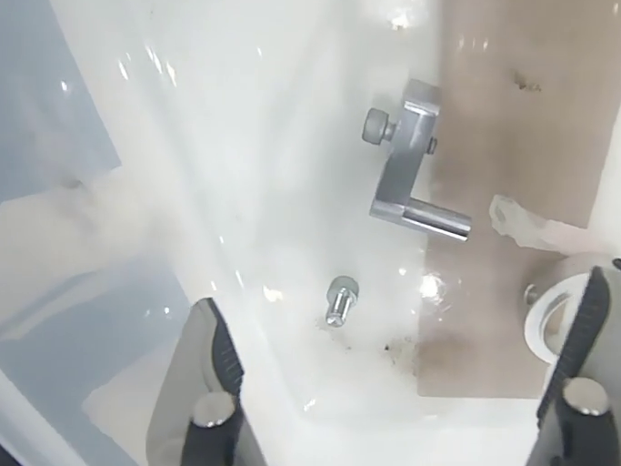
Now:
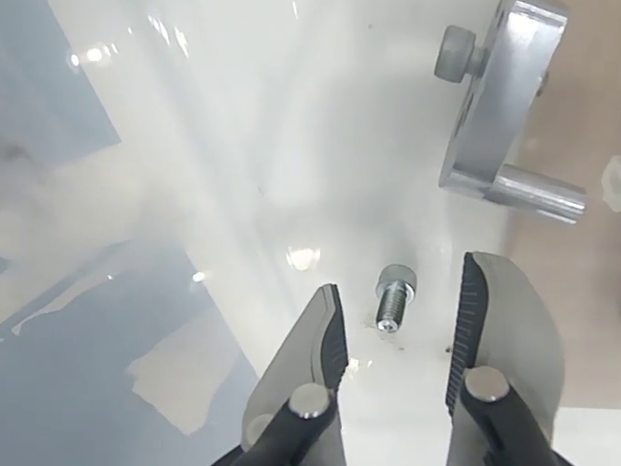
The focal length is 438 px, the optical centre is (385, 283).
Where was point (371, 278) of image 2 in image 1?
[322, 287]
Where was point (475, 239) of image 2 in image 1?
[403, 256]
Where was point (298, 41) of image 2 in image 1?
[268, 110]
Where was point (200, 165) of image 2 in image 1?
[190, 196]
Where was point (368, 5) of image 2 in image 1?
[318, 89]
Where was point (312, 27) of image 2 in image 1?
[278, 102]
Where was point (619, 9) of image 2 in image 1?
[486, 97]
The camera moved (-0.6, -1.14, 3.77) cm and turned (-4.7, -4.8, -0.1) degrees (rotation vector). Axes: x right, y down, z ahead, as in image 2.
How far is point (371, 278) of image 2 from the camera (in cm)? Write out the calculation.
Same point in image 1: (322, 287)
Lens distortion: small
Corrected for the turn = (322, 287) rotated by (4.7, 4.8, 0.1) degrees = (359, 251)
Disparity in y = 251 − 278 = -27 px
Pixels from centre = 251 − 283 = -32 px
Depth = (focal length × move down − pixels from centre × move ahead) ÷ disparity = (438 × (-1.14) − (-32) × 3.77) ÷ (-27) = (-499.32 − (-120.64)) ÷ (-27) = -378.68 ÷ (-27) = 14.0 cm
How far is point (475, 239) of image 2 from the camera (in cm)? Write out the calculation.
Same point in image 1: (403, 256)
Lens distortion: small
Corrected for the turn = (403, 256) rotated by (4.7, 4.8, 0.1) degrees = (440, 219)
Disparity in x = 440 − 475 = -35 px
Pixels from centre = 440 − 385 = 55 px
Depth = (focal length × move right − pixels from centre × move ahead) ÷ disparity = (438 × (-0.6) − 55 × 3.77) ÷ (-35) = (-262.8 − 207.35) ÷ (-35) = -470.15 ÷ (-35) = 13.4 cm
